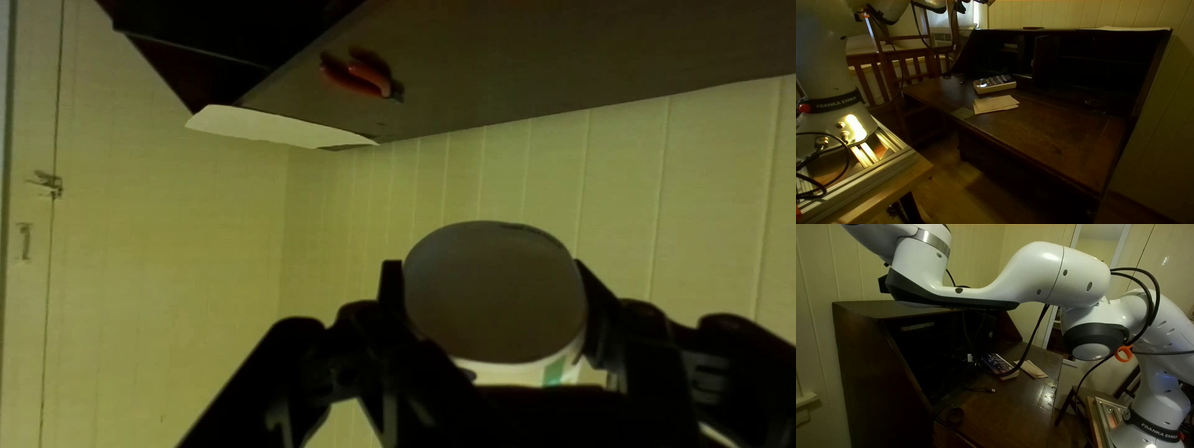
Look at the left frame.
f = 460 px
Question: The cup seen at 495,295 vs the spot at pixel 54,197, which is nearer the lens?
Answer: The cup seen at 495,295.

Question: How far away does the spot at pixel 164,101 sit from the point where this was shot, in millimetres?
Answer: Around 1153 millimetres.

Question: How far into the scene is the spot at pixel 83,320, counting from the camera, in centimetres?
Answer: Around 111.5 centimetres.

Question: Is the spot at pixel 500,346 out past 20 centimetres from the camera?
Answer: No.

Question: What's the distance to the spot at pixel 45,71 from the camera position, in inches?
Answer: Around 40.9 inches.

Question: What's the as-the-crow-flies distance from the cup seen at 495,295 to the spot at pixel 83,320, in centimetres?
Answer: Around 127.7 centimetres.

